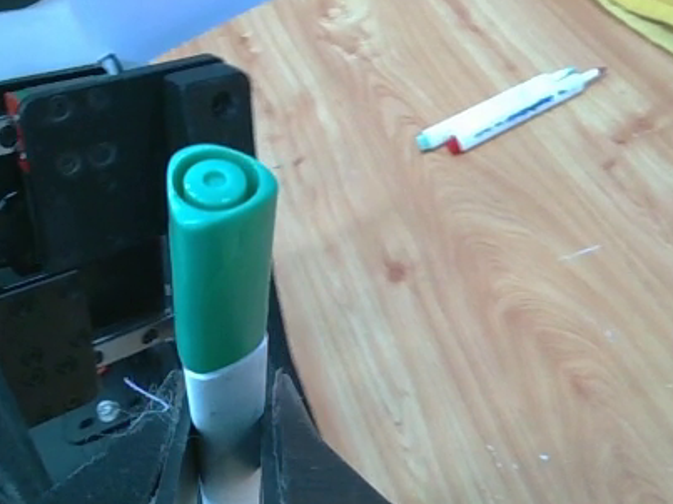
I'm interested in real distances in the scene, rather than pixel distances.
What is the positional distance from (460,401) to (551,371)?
4.9cm

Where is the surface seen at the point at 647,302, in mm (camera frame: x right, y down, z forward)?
(160, 27, 390)

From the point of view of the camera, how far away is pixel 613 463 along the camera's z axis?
34.6 centimetres

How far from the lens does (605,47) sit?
0.51 metres

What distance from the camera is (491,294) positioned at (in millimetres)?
419

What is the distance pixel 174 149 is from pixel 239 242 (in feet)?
0.41

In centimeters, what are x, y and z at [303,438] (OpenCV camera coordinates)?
(-0.5, 2.7, 10.4)

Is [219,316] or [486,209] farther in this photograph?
[486,209]

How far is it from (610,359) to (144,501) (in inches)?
13.33

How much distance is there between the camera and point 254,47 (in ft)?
2.07

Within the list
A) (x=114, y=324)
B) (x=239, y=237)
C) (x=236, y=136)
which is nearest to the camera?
(x=239, y=237)

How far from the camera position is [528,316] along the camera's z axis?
0.40 m

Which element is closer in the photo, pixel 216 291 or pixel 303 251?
pixel 216 291

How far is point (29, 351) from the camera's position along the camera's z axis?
0.628 ft

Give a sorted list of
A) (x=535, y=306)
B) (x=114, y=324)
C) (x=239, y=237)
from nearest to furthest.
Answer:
(x=239, y=237)
(x=114, y=324)
(x=535, y=306)

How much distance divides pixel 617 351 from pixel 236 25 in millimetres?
446

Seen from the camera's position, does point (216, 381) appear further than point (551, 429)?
No

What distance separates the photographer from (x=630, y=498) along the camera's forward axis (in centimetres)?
33.4

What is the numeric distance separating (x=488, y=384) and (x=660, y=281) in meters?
0.10

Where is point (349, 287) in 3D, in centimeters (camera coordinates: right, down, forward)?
(0.7, 2.3, 44.9)

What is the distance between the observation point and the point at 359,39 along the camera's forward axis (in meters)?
0.59

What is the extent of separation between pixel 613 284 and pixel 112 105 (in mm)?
307

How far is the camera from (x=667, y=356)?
0.37m
